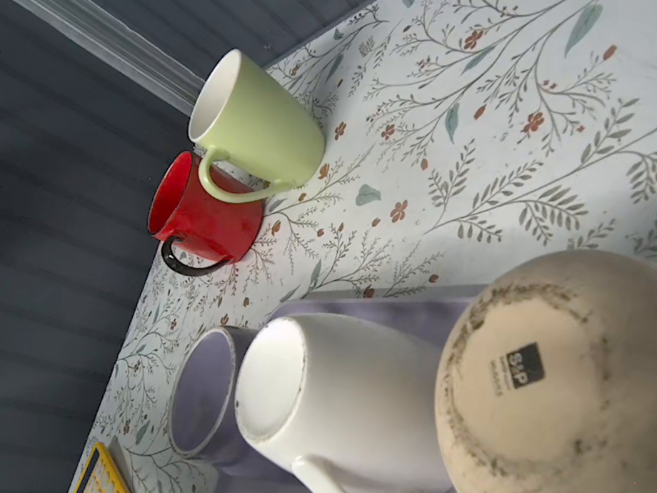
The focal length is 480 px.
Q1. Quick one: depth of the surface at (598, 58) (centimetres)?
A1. 26.7 cm

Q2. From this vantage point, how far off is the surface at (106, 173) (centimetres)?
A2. 79.7 cm

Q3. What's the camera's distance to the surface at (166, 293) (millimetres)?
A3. 656 mm

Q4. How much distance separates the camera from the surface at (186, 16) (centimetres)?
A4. 72.4 cm

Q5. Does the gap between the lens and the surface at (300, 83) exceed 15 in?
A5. Yes

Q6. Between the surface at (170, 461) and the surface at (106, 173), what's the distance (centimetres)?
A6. 47.6 cm

